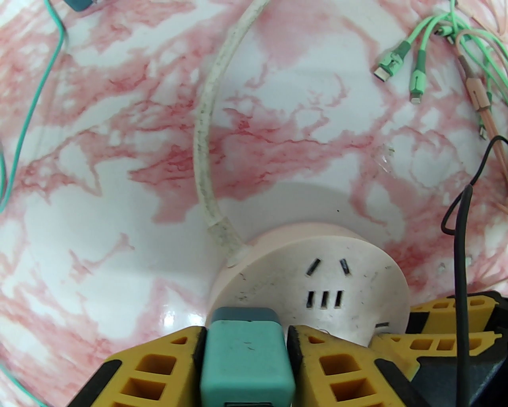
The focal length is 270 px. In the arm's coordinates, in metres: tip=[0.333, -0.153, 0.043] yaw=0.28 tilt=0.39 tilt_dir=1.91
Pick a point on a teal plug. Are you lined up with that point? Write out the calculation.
Teal plug: pixel (246, 361)
Spot straight below the gripper: (232, 328)
Gap right in the picture ≈ 0.005 m
Gap up in the picture ≈ 0.005 m (measured parallel to the ground, though from here the point appears below the landing spot)
Picture right, in the arm's axes = (cos(yaw), sin(yaw)) = (cos(0.28), sin(0.28)) = (0.961, 0.276)
Picture up, in the arm's axes = (-sin(yaw), cos(yaw)) = (-0.276, 0.961)
Move = gap right × picture right + gap up × picture up = 0.005 × (0.961, 0.276) + 0.005 × (-0.276, 0.961) = (0.003, 0.006) m
New position = tip + move = (0.333, -0.153) + (0.003, 0.006) = (0.336, -0.147) m
Distance to move = √(0.003² + 0.006²) = 0.007 m
Lined up (within 0.02 m)? 0.007 < 0.02, so yes
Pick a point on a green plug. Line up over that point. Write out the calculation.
Green plug: pixel (392, 62)
Spot straight below the gripper: (232, 328)
Gap right in the picture ≈ 0.084 m
Gap up in the picture ≈ 0.122 m
Picture right, in the arm's axes = (cos(yaw), sin(yaw)) = (cos(0.28), sin(0.28)) = (0.961, 0.276)
Picture up, in the arm's axes = (-sin(yaw), cos(yaw)) = (-0.276, 0.961)
Move = gap right × picture right + gap up × picture up = 0.084 × (0.961, 0.276) + 0.122 × (-0.276, 0.961) = (0.047, 0.140) m
New position = tip + move = (0.333, -0.153) + (0.047, 0.140) = (0.380, -0.013) m
Distance to move = √(0.047² + 0.140²) = 0.148 m
Already lined up (within 0.02 m)? 0.148 ≥ 0.02, so no
